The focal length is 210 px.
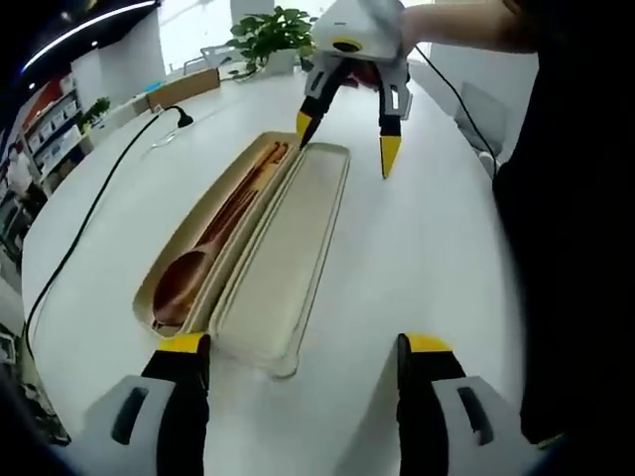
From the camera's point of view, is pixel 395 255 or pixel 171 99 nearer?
pixel 395 255

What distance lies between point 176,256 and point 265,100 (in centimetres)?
43.4

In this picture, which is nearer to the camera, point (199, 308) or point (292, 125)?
point (199, 308)

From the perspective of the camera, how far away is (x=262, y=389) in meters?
0.097

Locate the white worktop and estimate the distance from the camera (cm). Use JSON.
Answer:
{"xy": [417, 248], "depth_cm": 15.8}

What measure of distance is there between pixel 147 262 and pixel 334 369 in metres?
0.174

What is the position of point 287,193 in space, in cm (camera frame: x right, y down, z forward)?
(-2.2, -4.3, 19.1)

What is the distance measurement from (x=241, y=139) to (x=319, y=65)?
0.505 ft

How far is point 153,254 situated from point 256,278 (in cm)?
10.6

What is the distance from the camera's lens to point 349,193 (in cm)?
19.6

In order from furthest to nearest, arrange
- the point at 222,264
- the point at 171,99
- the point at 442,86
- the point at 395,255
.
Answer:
the point at 442,86 → the point at 171,99 → the point at 395,255 → the point at 222,264

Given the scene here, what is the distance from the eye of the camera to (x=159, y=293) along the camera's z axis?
0.356 feet

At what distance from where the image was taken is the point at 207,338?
0.100 m

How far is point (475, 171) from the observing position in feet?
0.817

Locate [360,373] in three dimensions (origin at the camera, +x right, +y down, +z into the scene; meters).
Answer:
(0.029, 0.079, 0.103)

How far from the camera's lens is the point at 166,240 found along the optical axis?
0.526ft

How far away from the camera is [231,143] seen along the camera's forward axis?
265mm

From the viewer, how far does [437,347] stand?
0.082 metres
